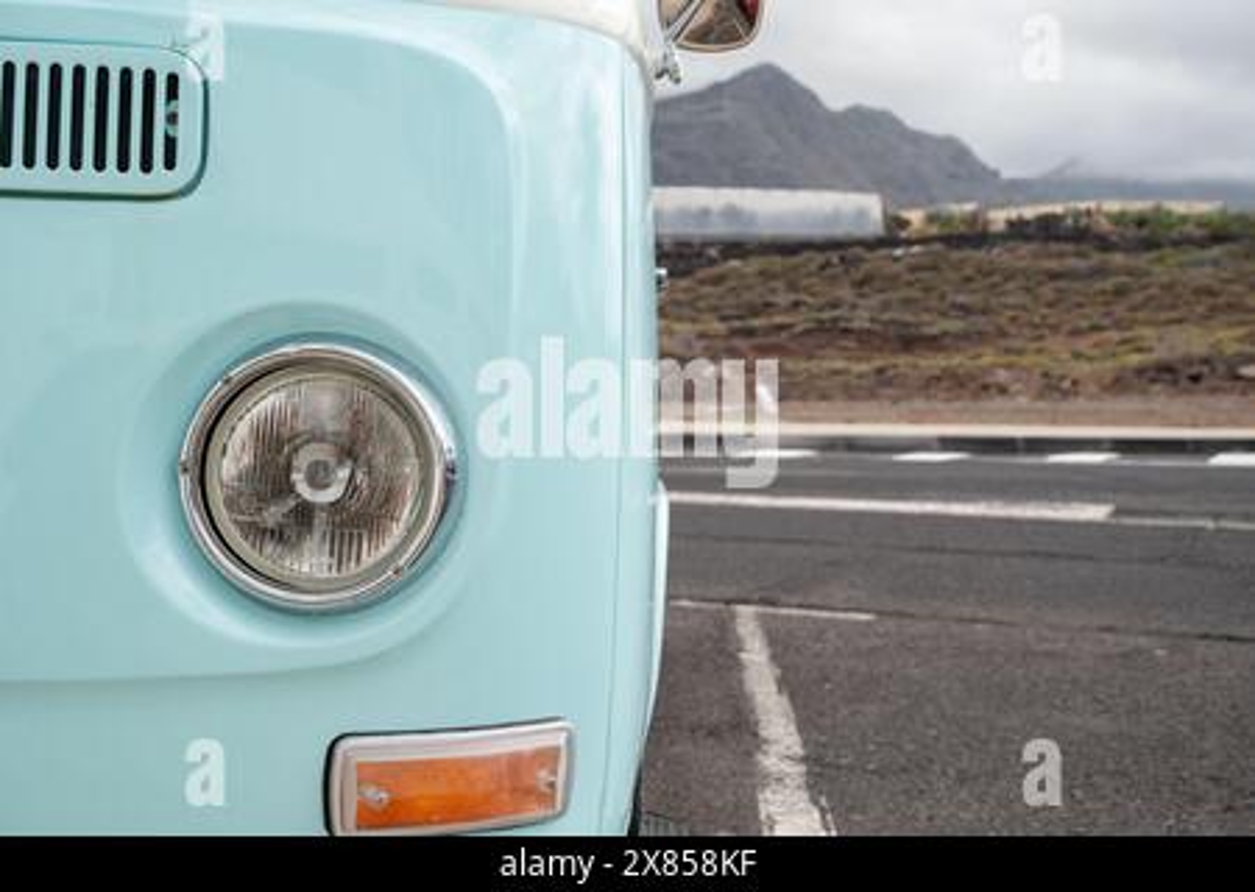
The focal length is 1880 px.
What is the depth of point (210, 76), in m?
1.244
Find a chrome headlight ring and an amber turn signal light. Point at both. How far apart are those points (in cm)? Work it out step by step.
Chrome headlight ring: pixel (316, 475), depth ≈ 127.3 cm
Amber turn signal light: pixel (450, 781), depth ≈ 128.2 cm
Offset in the image plane ≈ 22.7 cm
Depth offset = 128.2 - 127.3 = 0.9 cm
Straight-line distance = √(offset in the image plane² + depth offset²) = √(22.7² + 0.9²) = 22.7 cm
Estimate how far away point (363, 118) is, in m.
1.252
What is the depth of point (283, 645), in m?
1.250
